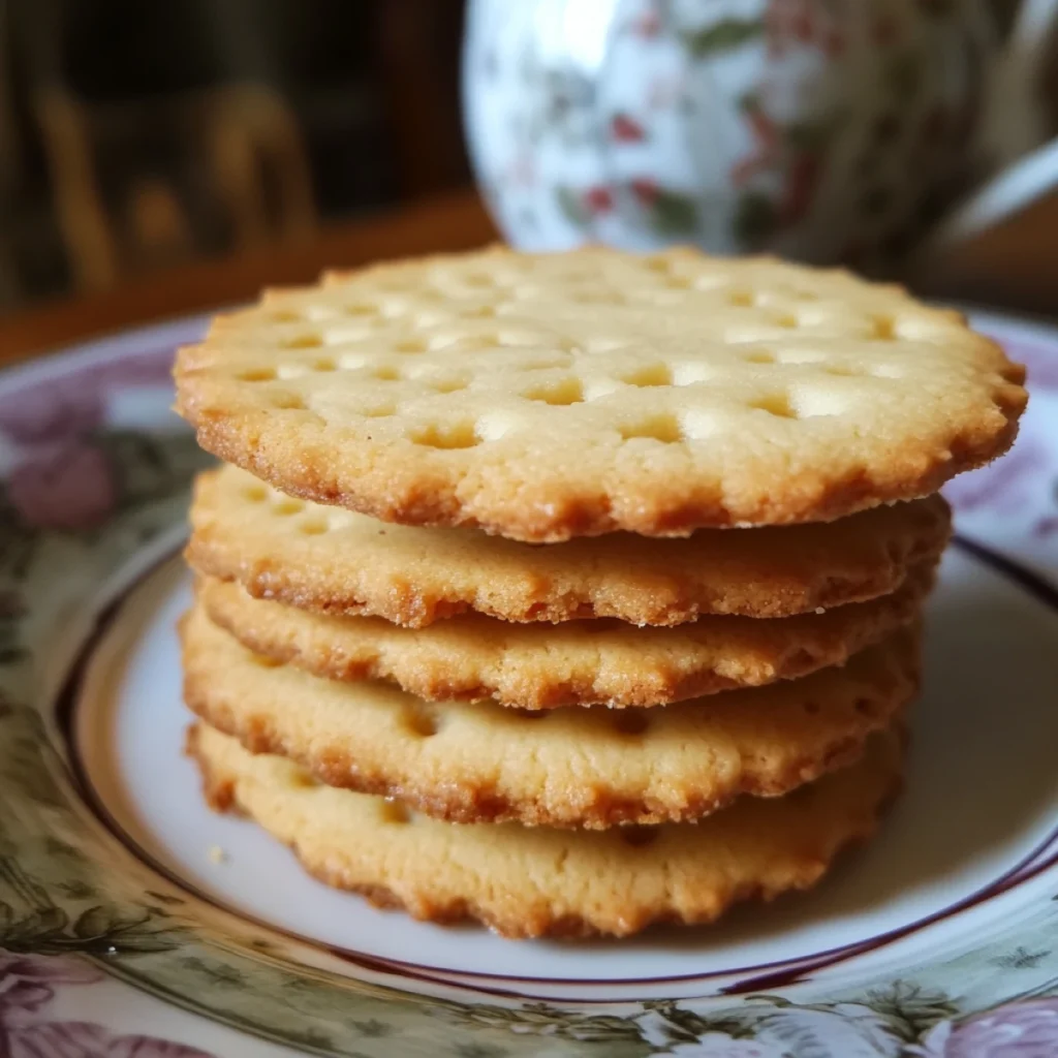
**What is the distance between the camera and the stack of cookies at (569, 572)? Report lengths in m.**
0.136 meters.

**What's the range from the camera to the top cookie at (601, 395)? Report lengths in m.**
0.144 meters.

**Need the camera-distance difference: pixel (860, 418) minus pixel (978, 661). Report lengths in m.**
-0.032 meters.

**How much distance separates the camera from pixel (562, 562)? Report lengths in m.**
0.137 meters.

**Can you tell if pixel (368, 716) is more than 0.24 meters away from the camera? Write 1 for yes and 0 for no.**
0

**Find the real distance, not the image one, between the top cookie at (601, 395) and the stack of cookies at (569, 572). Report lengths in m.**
0.016 meters.

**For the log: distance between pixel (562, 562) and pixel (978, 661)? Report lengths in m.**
0.052 meters.

